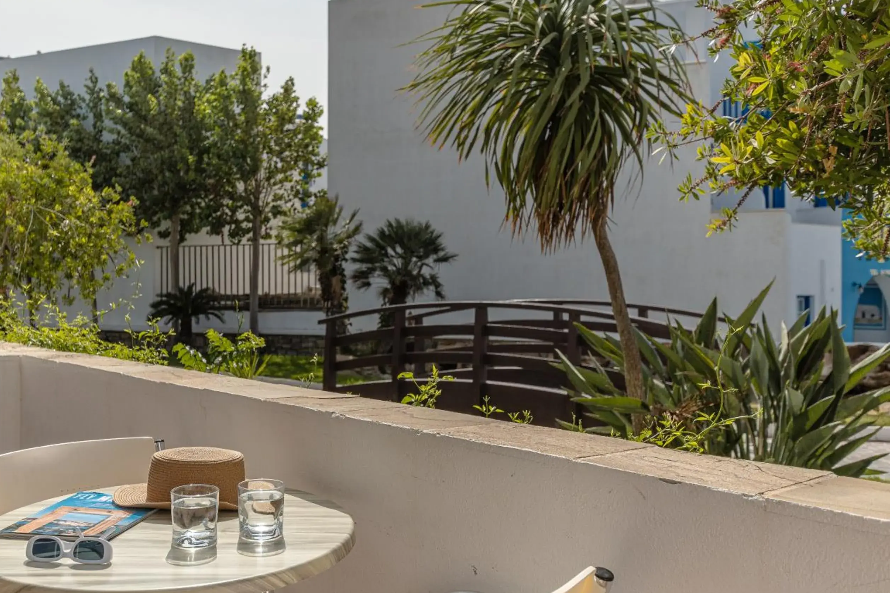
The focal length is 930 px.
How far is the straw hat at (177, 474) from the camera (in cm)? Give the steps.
Opposite edges: (116, 489), (238, 491)
Real size ≈ 28.3 cm
Size in pixels = √((238 - 116)² + (491 - 489)²) = 122 px
Depth = focal length × real size / size in pixels = 930 × 28.3 / 122 = 215.7 cm
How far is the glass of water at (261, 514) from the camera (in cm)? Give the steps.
Opposite edges: (261, 478), (261, 542)
Real size ≈ 13.2 cm
Size in pixels = 542 - 478 = 64 px
Depth = focal length × real size / size in pixels = 930 × 13.2 / 64 = 191.8 cm
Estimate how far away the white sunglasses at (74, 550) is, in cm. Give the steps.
Opposite edges: (26, 548), (112, 552)
Real size ≈ 16.7 cm
Size in pixels = √((112 - 26)² + (552 - 548)²) = 86 px
Depth = focal length × real size / size in pixels = 930 × 16.7 / 86 = 180.6 cm
